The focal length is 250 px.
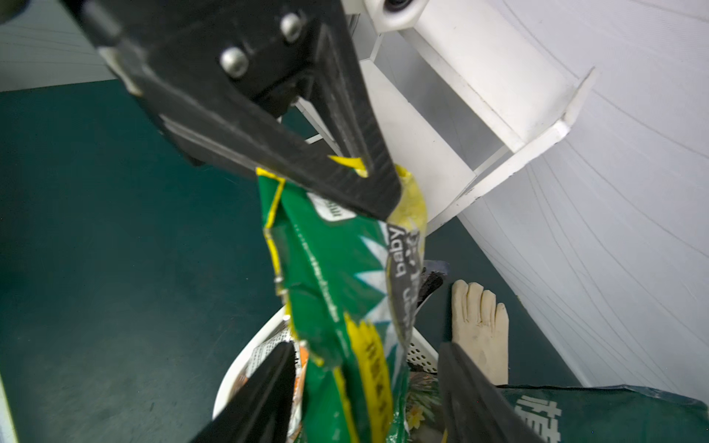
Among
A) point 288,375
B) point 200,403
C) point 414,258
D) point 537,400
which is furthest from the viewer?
point 200,403

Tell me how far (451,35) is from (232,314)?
1.397 feet

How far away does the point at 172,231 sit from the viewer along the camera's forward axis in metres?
0.39

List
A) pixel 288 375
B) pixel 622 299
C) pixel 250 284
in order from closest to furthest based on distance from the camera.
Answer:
pixel 288 375
pixel 250 284
pixel 622 299

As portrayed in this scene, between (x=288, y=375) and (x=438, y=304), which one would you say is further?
(x=438, y=304)

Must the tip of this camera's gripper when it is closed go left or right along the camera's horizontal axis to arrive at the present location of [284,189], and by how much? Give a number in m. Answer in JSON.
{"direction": "left", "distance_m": 0.025}

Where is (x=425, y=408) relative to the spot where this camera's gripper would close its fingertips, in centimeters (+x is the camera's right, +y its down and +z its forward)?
(6.9, 14.3, 17.3)

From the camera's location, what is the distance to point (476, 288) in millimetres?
546

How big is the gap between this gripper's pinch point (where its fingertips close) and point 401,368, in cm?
1.5

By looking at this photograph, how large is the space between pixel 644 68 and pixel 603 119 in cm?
7.0

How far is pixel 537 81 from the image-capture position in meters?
0.26

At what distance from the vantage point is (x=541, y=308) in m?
0.57

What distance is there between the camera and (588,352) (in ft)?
1.71

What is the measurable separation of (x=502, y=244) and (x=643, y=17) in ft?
1.34

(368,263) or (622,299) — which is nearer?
(368,263)

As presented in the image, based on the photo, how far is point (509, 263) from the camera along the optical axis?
1.957ft

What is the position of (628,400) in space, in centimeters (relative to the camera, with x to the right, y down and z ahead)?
(21.0, 13.6, 19.6)

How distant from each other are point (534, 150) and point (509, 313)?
50.9 centimetres

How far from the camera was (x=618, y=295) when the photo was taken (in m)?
0.46

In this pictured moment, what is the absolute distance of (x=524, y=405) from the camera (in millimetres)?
227

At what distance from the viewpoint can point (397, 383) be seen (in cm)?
8.8

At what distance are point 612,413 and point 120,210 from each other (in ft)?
2.00

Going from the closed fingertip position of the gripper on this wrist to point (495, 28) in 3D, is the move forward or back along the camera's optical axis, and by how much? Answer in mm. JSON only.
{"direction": "forward", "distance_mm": 173}

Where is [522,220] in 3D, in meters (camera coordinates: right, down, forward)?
(0.351, 0.009, 0.541)

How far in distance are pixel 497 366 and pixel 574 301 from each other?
0.20 meters

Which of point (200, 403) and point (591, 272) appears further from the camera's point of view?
point (591, 272)

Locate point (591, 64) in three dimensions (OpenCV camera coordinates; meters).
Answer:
(0.354, -0.218, 0.381)
